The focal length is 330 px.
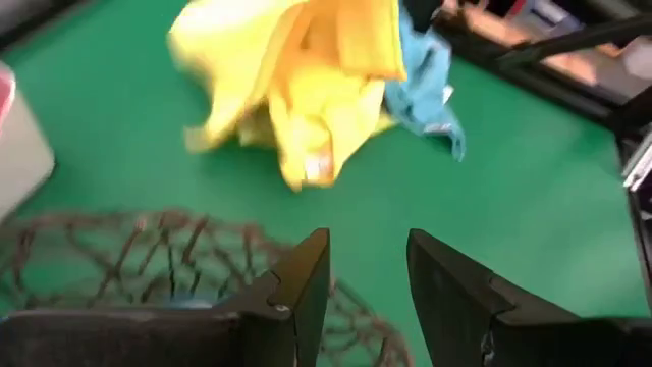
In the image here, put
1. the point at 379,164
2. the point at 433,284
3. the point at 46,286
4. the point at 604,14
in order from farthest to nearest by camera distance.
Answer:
the point at 604,14
the point at 379,164
the point at 46,286
the point at 433,284

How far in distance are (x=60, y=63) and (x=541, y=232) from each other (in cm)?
54.0

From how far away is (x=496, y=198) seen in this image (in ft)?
1.248

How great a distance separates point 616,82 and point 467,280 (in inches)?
28.52

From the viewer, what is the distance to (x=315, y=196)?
322 millimetres

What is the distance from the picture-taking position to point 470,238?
34.3 centimetres

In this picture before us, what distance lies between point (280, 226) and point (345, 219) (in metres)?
0.063

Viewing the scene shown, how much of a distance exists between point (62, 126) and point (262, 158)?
7.03 inches

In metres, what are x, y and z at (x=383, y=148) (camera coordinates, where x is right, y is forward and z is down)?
(0.062, 0.374, -0.044)

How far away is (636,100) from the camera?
0.478 meters

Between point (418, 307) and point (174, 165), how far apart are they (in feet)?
0.895

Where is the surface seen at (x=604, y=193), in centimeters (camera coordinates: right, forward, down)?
(36.6, 43.3, 0.8)

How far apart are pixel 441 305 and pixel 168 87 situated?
0.355 m

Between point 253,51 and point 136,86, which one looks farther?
point 136,86

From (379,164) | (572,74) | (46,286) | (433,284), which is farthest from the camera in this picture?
(572,74)

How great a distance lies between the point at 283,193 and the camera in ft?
1.033

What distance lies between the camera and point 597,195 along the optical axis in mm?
428

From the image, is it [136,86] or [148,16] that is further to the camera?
[148,16]

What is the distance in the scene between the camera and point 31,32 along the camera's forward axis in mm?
333

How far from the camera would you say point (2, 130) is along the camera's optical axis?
210 mm

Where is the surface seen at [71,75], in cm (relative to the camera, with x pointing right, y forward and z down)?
(-25.3, 32.1, -10.9)

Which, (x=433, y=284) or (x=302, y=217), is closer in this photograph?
(x=433, y=284)

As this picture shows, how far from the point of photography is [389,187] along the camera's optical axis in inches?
13.79
